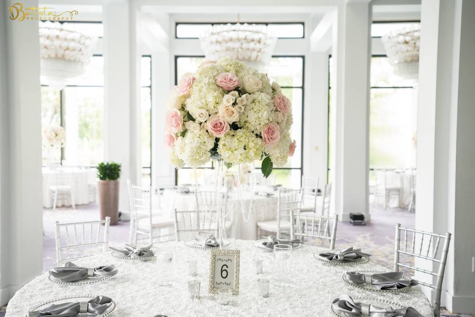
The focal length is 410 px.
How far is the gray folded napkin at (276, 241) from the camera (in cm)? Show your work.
Edge pixels: (261, 243), (301, 243)
Real span ~ 28.9 cm
Span in pixels = 301 - 261 = 40 px
Distance = focal length * real span / span in pixels = 410 * 28.9 / 40 = 296.2 cm
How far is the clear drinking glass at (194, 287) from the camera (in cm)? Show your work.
Edge pixels: (194, 278), (194, 299)
Real span ~ 9.9 cm
Span in pixels = 299 - 278 = 21 px
Distance = focal length * real span / span in pixels = 410 * 9.9 / 21 = 193.3 cm
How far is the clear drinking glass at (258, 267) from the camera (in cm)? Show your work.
Edge pixels: (258, 258), (258, 275)
Real span ~ 9.8 cm
Span in pixels = 275 - 258 = 17 px
Distance = focal length * real span / span in pixels = 410 * 9.8 / 17 = 236.4 cm
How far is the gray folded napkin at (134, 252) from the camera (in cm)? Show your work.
Edge pixels: (111, 251), (153, 252)
Real span ~ 27.7 cm
Span in pixels = sqrt((153 - 111)**2 + (252 - 251)**2) = 42 px
Distance = focal length * real span / span in pixels = 410 * 27.7 / 42 = 270.4 cm
